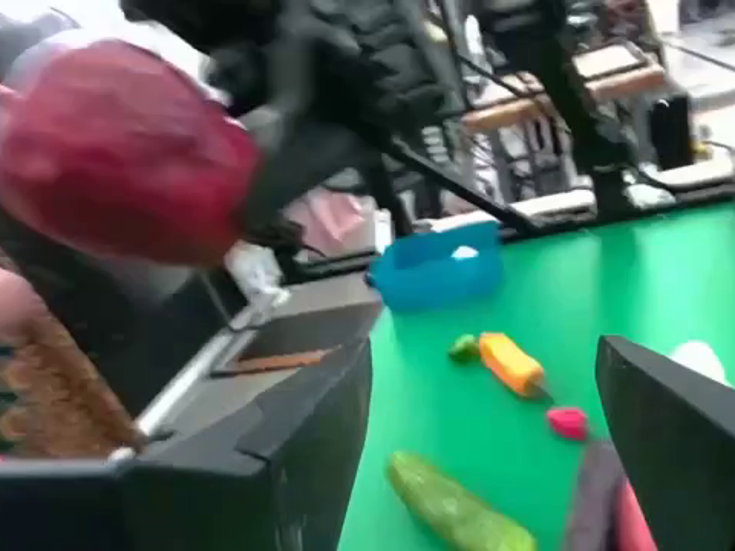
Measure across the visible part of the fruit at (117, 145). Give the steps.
Physical span ≈ 6.7 cm
Endpoints: (93, 251), (140, 50)
Apparent span = √((140 - 93)² + (251 - 50)²) = 206 px
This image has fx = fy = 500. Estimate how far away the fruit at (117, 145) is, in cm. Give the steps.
Distance = focal length × physical span / apparent span = 500 × 6.7 / 206 = 16.3 cm
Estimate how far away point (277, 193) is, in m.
0.18
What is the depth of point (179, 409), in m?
2.44
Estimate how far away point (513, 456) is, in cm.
44.1
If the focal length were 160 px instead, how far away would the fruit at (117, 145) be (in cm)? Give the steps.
Distance = focal length × physical span / apparent span = 160 × 6.7 / 206 = 5.2 cm
